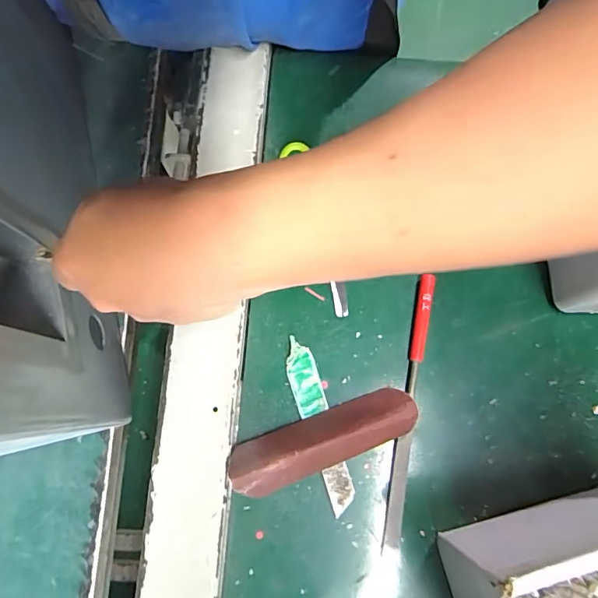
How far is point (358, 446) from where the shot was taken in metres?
0.293

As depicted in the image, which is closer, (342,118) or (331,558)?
(331,558)

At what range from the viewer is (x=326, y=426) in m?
0.281

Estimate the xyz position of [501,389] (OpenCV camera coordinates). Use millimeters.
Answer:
(138, 62, 316)

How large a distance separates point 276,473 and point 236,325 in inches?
3.83

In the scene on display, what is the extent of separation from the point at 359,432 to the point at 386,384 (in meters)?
0.048

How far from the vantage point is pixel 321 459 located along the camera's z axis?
0.286 meters

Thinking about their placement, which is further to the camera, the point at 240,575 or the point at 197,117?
the point at 197,117

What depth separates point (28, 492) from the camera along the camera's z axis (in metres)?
0.304

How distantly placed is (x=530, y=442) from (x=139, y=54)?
407 millimetres

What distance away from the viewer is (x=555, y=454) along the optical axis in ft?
0.999

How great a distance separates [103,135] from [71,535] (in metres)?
0.285

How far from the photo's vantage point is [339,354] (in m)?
0.317

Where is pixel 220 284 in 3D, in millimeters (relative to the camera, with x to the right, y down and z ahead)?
(-28, -5, 164)

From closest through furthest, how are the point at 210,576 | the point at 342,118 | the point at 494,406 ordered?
the point at 210,576 < the point at 494,406 < the point at 342,118

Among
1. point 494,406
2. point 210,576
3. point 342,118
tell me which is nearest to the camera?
point 210,576

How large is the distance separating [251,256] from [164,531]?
0.218 m

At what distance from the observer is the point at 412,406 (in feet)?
0.938

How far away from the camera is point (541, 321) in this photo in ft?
1.064

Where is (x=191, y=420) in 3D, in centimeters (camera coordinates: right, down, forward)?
(-6.9, 7.8, 30.0)

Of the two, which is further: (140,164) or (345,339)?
(140,164)

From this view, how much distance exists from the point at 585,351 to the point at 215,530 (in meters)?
0.272

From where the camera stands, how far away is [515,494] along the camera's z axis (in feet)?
0.980
